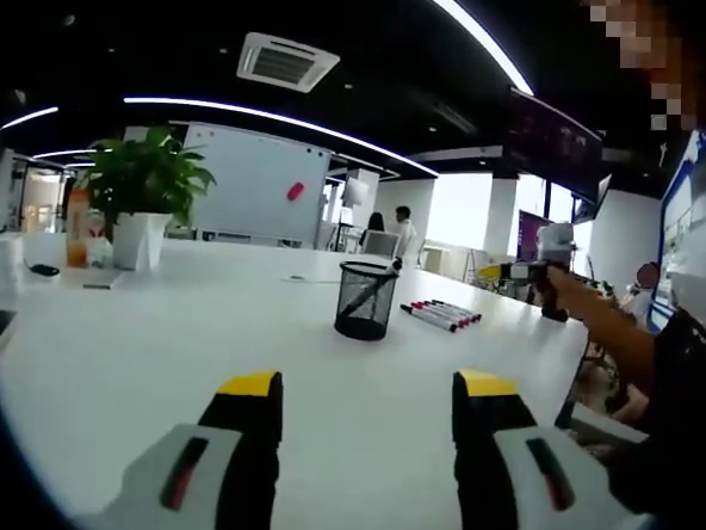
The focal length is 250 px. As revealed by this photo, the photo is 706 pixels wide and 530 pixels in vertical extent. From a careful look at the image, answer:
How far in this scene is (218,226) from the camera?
1236 millimetres

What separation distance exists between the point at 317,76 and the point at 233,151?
1.757 metres

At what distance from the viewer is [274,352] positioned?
0.905 ft

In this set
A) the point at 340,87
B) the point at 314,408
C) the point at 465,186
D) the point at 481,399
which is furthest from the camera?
the point at 465,186

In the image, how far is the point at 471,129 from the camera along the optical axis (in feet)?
11.106

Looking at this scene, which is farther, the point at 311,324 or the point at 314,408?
the point at 311,324

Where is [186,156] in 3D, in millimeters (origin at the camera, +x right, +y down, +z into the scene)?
(-412, -264, 480)

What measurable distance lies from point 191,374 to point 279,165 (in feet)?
4.453

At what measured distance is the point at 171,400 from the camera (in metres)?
0.149

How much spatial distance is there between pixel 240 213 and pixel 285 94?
2.805 meters

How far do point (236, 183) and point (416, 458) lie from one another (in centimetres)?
142.1

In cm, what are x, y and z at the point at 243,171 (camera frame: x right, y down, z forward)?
(-61.0, -51.8, 124.1)

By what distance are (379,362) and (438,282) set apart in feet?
2.276

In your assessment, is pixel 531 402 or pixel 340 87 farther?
pixel 340 87

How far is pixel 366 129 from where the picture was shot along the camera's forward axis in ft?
13.843

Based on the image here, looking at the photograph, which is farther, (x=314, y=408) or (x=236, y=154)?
(x=236, y=154)

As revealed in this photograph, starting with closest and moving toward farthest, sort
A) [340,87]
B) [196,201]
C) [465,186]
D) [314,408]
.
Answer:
[314,408], [196,201], [340,87], [465,186]

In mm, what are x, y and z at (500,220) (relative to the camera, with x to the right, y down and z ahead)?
(2854, -871, 4247)

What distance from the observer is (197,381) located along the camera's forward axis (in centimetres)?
18.7

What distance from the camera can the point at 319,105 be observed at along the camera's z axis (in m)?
3.380

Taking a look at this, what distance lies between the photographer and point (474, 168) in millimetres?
4642

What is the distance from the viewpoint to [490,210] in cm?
439.7

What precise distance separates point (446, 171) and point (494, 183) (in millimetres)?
1132
